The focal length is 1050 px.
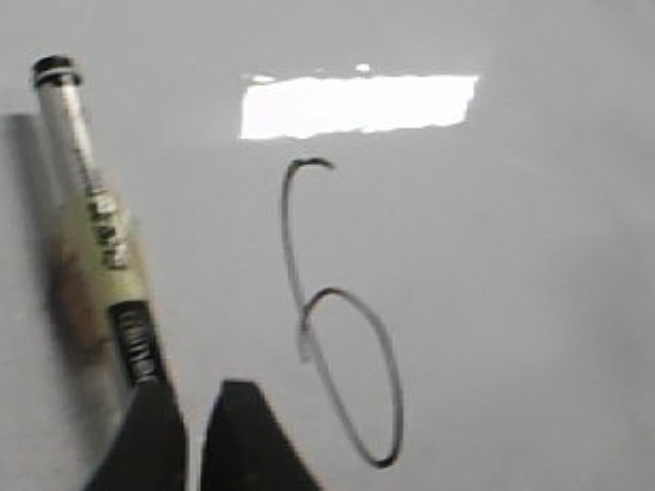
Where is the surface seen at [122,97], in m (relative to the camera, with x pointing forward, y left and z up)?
(0.347, 0.069, 0.050)

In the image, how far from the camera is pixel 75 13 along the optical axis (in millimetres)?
349

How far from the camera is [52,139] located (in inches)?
11.68

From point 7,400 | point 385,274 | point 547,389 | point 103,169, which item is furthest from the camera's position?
point 547,389

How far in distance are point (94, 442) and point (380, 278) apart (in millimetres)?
146

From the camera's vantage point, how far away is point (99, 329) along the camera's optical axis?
0.284m

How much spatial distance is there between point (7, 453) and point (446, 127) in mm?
268

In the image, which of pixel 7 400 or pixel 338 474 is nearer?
pixel 7 400

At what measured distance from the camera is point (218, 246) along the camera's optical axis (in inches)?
13.75

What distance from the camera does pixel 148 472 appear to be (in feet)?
0.300

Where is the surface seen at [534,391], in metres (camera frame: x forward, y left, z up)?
(0.431, -0.079, -0.056)

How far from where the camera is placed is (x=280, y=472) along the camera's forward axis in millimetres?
94

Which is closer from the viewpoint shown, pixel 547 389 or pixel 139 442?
pixel 139 442

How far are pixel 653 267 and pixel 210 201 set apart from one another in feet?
0.876

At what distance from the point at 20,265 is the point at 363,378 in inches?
5.16

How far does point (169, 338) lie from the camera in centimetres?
31.9

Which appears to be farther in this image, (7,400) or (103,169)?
(103,169)

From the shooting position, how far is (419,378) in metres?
0.389

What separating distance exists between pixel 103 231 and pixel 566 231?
0.894ft

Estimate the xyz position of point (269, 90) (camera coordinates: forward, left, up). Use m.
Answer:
(0.402, 0.022, 0.059)

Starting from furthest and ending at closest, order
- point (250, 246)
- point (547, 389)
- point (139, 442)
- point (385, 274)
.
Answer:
1. point (547, 389)
2. point (385, 274)
3. point (250, 246)
4. point (139, 442)

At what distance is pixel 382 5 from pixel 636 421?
20.9 centimetres

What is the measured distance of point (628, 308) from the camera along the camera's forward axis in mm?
505
